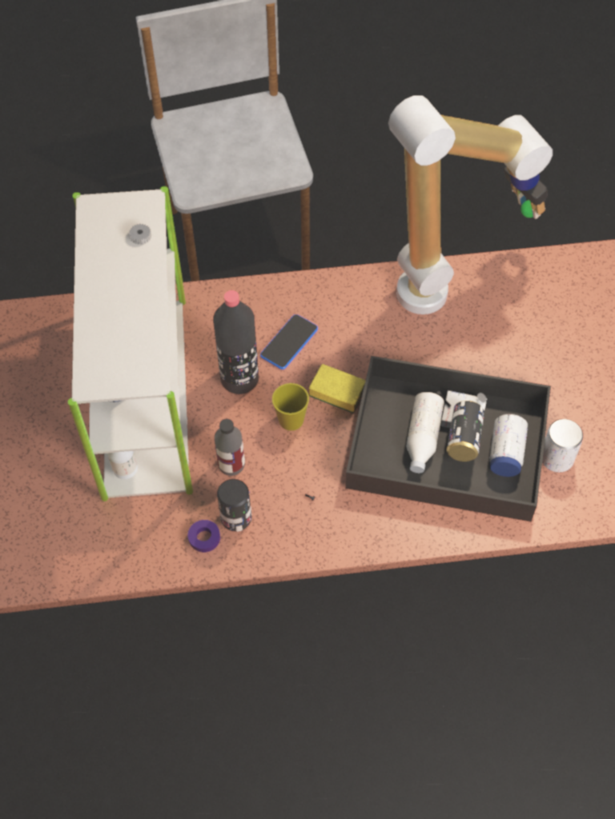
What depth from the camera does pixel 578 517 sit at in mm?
2493

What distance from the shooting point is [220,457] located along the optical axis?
2491 millimetres

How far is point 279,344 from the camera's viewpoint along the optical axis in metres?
2.715

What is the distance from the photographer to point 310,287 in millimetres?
2809

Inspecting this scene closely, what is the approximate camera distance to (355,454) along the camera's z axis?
2571 millimetres

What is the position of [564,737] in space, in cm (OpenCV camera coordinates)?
(69.7, 89.3, 319.8)

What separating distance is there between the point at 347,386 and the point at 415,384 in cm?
16.0

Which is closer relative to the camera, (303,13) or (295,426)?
(295,426)

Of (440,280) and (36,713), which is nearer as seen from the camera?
(440,280)

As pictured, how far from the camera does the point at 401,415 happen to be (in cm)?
262.1

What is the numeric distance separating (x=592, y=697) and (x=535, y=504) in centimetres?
107.3

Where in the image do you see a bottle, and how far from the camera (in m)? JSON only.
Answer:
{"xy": [236, 345], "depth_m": 2.487}

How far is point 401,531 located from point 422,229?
0.646 m

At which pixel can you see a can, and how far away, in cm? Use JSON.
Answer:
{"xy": [465, 430], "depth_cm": 248.2}

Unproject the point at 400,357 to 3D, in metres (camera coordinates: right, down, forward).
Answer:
(0.214, -0.119, 2.704)

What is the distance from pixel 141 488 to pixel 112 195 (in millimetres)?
621

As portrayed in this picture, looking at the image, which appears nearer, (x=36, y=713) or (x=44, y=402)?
(x=44, y=402)

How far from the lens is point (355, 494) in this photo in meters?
2.524

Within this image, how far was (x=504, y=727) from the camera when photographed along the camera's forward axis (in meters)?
3.213
